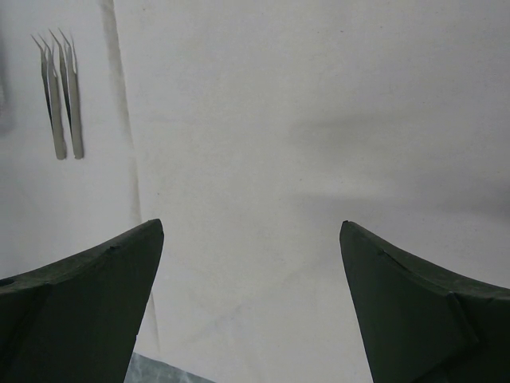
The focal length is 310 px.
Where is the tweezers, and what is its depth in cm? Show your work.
Position in the image: (50, 80)
Endpoints: (40, 36), (65, 157)
Span in the image = √((65 − 40)² + (157 − 36)²) = 124 px
Real span ≈ 11.8 cm
Distance = focal length × real span / span in the image = 310 × 11.8 / 124 = 29.5 cm
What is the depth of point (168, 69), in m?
0.252
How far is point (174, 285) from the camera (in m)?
0.306
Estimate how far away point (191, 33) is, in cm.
23.6
